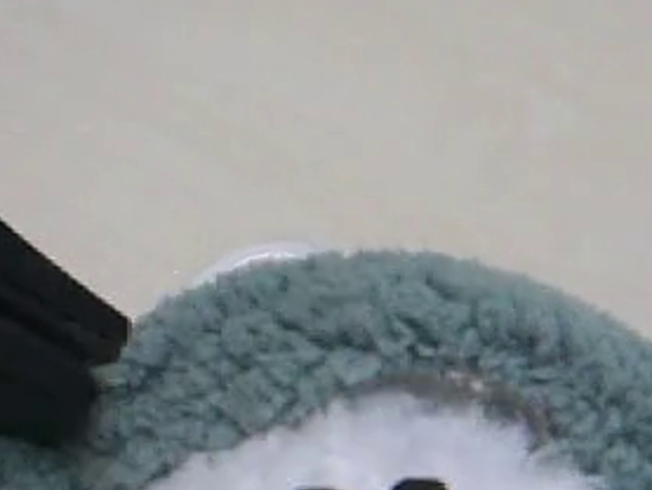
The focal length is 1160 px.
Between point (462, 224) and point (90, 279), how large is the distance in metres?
0.12

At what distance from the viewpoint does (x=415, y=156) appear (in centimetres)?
39.6

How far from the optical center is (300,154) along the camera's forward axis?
39.7 centimetres

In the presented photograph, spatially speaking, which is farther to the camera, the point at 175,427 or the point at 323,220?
the point at 323,220

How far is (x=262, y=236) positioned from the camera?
1.243 ft

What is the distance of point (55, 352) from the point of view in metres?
0.14

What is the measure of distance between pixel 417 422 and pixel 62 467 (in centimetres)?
4.6

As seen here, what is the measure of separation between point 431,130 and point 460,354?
261 millimetres

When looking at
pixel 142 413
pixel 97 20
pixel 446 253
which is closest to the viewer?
pixel 142 413

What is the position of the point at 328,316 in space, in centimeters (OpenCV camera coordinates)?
(0.0, 0.9, 14.8)

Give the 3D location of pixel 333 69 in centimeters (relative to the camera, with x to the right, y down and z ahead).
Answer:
(0.3, -6.2, 41.7)

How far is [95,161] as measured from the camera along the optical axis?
1.299ft

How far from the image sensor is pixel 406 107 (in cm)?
40.7

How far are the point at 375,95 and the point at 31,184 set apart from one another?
122 millimetres

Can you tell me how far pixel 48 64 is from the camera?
1.373 feet

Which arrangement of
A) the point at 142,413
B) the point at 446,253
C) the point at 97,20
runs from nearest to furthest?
the point at 142,413
the point at 446,253
the point at 97,20

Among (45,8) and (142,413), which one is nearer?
(142,413)

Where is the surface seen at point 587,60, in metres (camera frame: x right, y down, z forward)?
(0.093, -0.066, 0.417)

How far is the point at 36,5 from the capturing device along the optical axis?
434mm

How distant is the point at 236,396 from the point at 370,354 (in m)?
0.02

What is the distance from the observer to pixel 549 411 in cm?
14.5

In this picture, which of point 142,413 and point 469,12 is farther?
point 469,12
